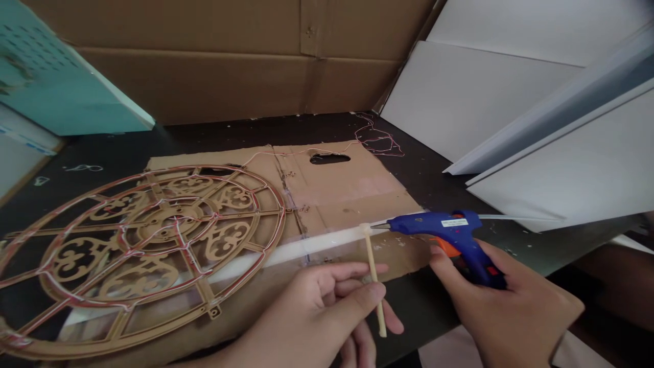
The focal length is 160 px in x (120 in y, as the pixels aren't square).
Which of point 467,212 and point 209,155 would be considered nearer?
point 467,212

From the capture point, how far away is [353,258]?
0.647ft

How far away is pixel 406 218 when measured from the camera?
19.8 centimetres

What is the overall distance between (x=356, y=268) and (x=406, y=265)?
0.262 ft

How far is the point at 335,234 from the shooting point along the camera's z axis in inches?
8.41

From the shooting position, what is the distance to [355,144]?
0.389 metres

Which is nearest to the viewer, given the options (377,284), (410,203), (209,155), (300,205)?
(377,284)

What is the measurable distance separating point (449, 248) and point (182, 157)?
449mm

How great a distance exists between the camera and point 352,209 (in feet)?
0.825

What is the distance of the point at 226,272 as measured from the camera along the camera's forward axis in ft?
0.569

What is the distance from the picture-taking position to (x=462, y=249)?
0.604 ft

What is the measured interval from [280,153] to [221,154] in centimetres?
11.0

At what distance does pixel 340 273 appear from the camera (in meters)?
0.154

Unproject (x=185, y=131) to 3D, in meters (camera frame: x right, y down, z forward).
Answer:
(-0.320, -0.163, 0.373)

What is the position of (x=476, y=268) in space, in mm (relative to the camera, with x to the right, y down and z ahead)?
(165, 122, 177)

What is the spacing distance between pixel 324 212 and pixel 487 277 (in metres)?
0.199

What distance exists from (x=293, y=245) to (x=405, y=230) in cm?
13.6

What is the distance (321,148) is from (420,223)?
0.869 feet

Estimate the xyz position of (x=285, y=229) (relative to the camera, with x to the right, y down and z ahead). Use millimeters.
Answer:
(-52, 79, 217)

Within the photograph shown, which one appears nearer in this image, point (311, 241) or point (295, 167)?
point (311, 241)

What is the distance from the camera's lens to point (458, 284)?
0.163 metres

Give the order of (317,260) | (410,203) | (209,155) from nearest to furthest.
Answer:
(317,260)
(410,203)
(209,155)
